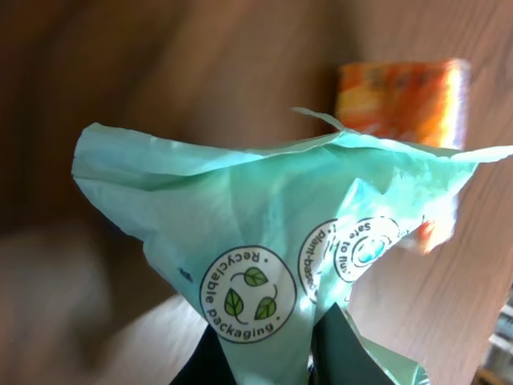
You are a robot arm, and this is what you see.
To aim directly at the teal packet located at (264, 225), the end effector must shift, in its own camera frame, up.
